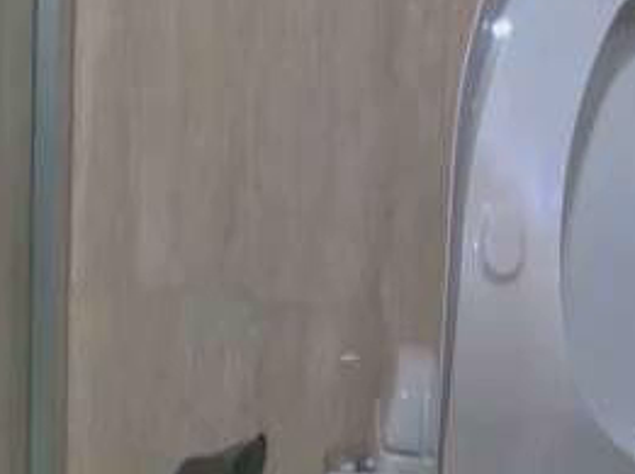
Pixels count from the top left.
(1) Tell me the distance from the camera to the spot at (227, 234). Give it in centimeters.
Solution: 92.6 cm.
(2) What is the distance between the camera and the spot at (334, 414)? Give it in centimeters.
Solution: 93.4 cm.
(3) Give the 3D distance separating the spot at (225, 154) and the spot at (239, 336). Give it in centimeters.
Solution: 15.9 cm.
(4) What distance is the spot at (149, 256) from the camera at? Give it in centimeters.
Solution: 93.3 cm.
(5) the depth at the spot at (225, 154)? Give it in centimeters.
Solution: 92.0 cm.
